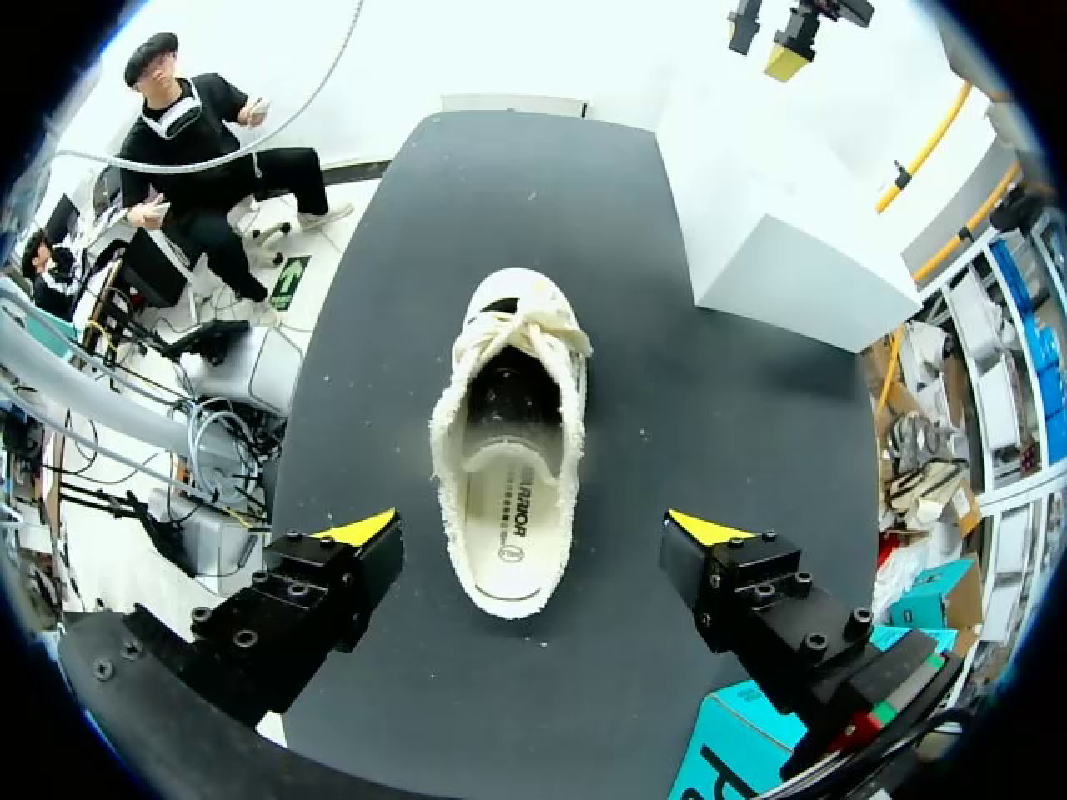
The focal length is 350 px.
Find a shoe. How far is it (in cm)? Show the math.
Pixel: (505, 424)
Endpoints: (431, 436), (580, 449)
Span in the image = √((580 − 431)² + (449 − 436)²) = 150 px
Actual span ≈ 7.6 cm
Distance = focal length × actual span ÷ span in the image = 350 × 7.6 ÷ 150 = 17.7 cm
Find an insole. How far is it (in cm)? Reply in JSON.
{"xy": [512, 529], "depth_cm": 22.9}
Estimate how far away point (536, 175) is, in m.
0.385
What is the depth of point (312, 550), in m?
0.070
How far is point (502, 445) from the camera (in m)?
0.186
